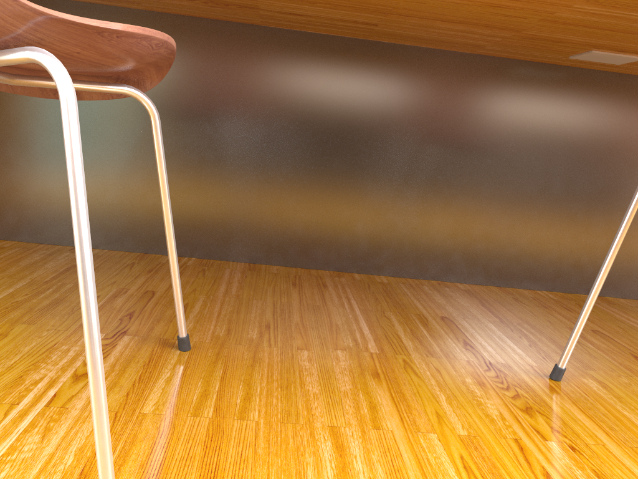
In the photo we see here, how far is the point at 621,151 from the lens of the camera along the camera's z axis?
4.51ft

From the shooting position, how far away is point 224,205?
1.33 meters

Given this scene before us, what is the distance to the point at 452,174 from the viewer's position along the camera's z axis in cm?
135

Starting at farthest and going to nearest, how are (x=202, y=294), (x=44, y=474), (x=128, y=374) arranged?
1. (x=202, y=294)
2. (x=128, y=374)
3. (x=44, y=474)

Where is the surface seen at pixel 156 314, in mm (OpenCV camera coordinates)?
(-275, 126, 933)

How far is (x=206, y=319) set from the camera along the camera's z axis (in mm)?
937

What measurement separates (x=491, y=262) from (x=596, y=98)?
468 millimetres

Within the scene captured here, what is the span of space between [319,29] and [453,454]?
952 mm

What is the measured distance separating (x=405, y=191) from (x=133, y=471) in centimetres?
98

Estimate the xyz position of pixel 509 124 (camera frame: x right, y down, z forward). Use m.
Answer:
(0.46, -0.28, 1.34)

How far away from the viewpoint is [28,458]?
1.69 feet

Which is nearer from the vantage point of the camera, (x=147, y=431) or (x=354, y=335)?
(x=147, y=431)

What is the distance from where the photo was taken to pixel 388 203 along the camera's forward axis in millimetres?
1357

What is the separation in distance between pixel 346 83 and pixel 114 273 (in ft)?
2.21

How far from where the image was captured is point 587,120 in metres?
1.35

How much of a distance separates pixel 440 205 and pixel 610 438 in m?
0.76

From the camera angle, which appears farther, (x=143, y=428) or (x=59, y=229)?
(x=59, y=229)

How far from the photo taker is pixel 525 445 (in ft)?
2.11

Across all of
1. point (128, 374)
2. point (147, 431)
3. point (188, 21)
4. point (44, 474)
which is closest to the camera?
point (44, 474)

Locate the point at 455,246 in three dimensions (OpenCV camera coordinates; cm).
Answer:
(34, 2, 139)

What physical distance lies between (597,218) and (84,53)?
1.30m

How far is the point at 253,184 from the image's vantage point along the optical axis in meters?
1.33

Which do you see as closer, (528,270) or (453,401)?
(453,401)
